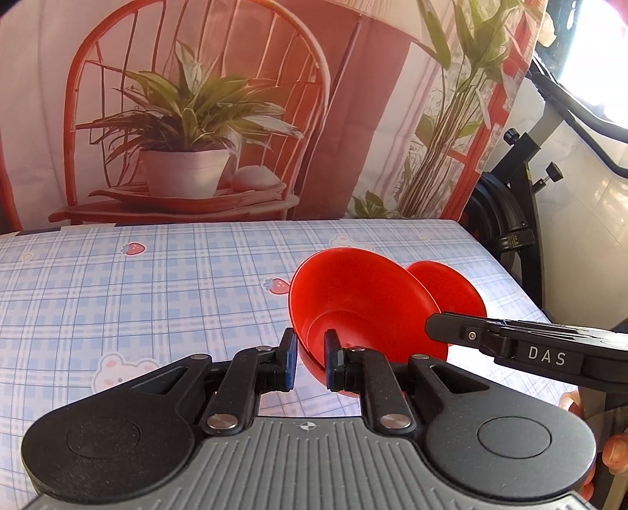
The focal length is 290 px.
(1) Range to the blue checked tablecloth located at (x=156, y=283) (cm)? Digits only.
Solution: 29.1
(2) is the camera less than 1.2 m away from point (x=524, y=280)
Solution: Yep.
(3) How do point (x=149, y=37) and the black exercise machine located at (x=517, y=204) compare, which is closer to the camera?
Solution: point (x=149, y=37)
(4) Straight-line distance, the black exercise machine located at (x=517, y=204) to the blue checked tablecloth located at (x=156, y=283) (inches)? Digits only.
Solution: 35.0
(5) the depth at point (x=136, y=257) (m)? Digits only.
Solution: 0.307
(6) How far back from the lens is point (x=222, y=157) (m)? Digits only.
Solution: 0.432
